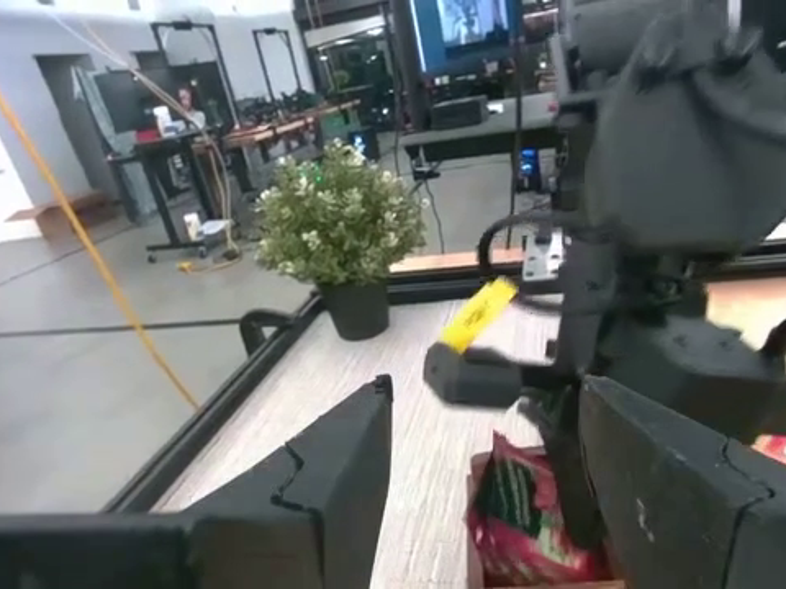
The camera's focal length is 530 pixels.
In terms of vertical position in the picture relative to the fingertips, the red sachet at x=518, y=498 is further down.
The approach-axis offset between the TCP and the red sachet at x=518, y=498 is 121 millimeters.
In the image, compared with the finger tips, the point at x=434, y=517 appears lower.
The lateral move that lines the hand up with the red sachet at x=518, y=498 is 33 millimeters to the right.
